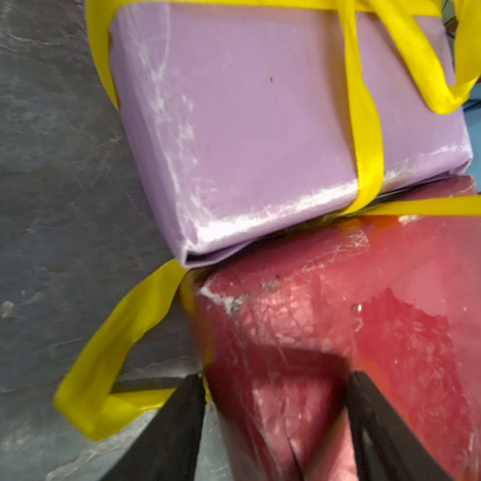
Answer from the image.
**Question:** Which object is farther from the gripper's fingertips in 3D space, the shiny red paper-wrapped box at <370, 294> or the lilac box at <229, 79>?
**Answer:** lilac box

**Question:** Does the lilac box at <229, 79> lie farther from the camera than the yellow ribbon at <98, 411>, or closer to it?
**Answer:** closer

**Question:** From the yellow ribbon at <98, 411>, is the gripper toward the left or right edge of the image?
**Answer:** right

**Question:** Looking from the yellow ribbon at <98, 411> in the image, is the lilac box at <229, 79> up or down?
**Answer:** up

